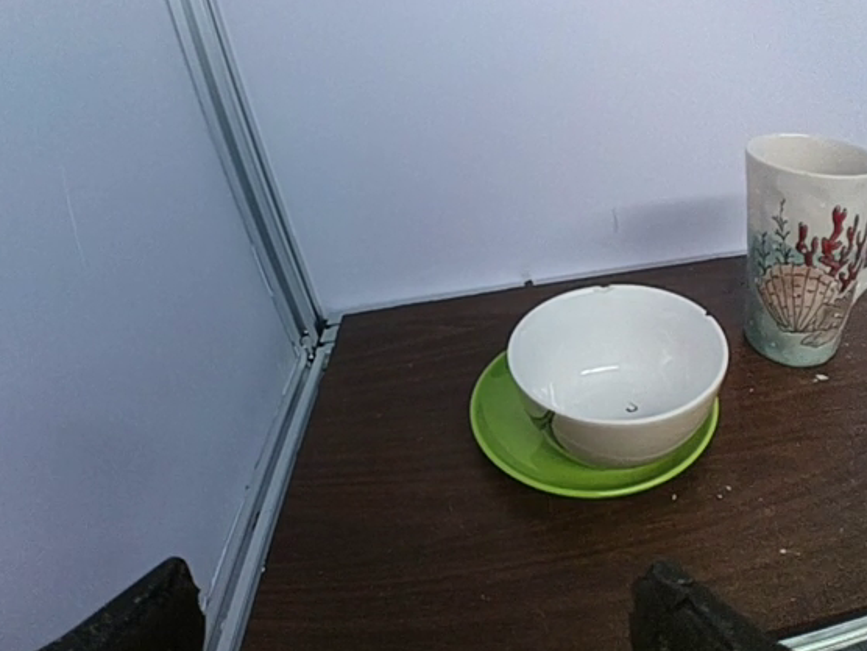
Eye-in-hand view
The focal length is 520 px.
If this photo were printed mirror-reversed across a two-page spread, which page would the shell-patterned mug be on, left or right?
left
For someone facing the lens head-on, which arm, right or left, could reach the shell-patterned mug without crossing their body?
left
